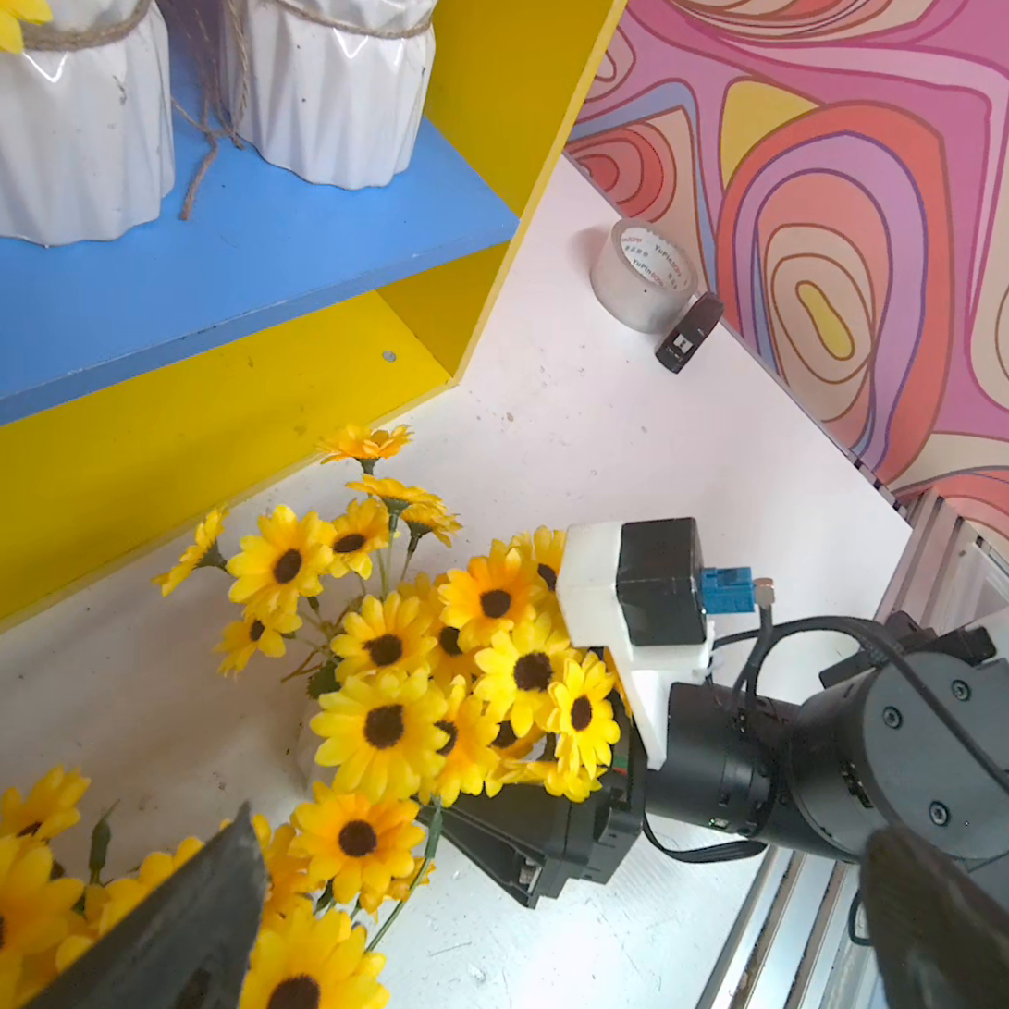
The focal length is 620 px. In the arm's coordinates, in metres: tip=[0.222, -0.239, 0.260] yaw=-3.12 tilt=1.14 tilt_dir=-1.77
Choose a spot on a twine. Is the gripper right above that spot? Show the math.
Twine: at (66, 43)
Going straight down, the gripper lands at: (323, 937)
Gap right in the image ≈ -0.145 m
Gap up in the image ≈ 0.195 m
Image right, in the arm's axes = (cos(yaw), sin(yaw)) = (cos(-3.12), sin(-3.12)) = (-1.000, -0.022)
Image up, in the arm's axes = (-sin(yaw), cos(yaw)) = (0.022, -1.000)
Move = gap right × image right + gap up × image up = -0.145 × (-1.000, -0.022) + 0.195 × (0.022, -1.000) = (0.149, -0.192) m
Goal = tip + move = (0.222, -0.239) + (0.149, -0.192) = (0.371, -0.431) m
Distance to move = √(0.149² + (-0.192)²) = 0.243 m
Lined up (within 0.02 m)? 0.243 ≥ 0.02, so no
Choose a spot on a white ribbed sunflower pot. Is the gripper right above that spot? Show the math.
White ribbed sunflower pot: at (325, 43)
Going straight down, the gripper lands at: (323, 937)
Gap right in the image ≈ -0.087 m
Gap up in the image ≈ 0.272 m
Image right, in the arm's axes = (cos(yaw), sin(yaw)) = (cos(-3.12), sin(-3.12)) = (-1.000, -0.022)
Image up, in the arm's axes = (-sin(yaw), cos(yaw)) = (0.022, -1.000)
Move = gap right × image right + gap up × image up = -0.087 × (-1.000, -0.022) + 0.272 × (0.022, -1.000) = (0.093, -0.270) m
Goal = tip + move = (0.222, -0.239) + (0.093, -0.270) = (0.315, -0.509) m
Distance to move = √(0.093² + (-0.270)²) = 0.286 m
Lined up (within 0.02 m)? 0.286 ≥ 0.02, so no
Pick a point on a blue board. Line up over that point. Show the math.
Blue board: at (4, 325)
Going straight down, the gripper lands at: (323, 937)
Gap right in the image ≈ -0.153 m
Gap up in the image ≈ 0.149 m
Image right, in the arm's axes = (cos(yaw), sin(yaw)) = (cos(-3.12), sin(-3.12)) = (-1.000, -0.022)
Image up, in the arm's axes = (-sin(yaw), cos(yaw)) = (0.022, -1.000)
Move = gap right × image right + gap up × image up = -0.153 × (-1.000, -0.022) + 0.149 × (0.022, -1.000) = (0.156, -0.146) m
Goal = tip + move = (0.222, -0.239) + (0.156, -0.146) = (0.378, -0.385) m
Distance to move = √(0.156² + (-0.146)²) = 0.214 m
Already lined up (within 0.02 m)? 0.214 ≥ 0.02, so no
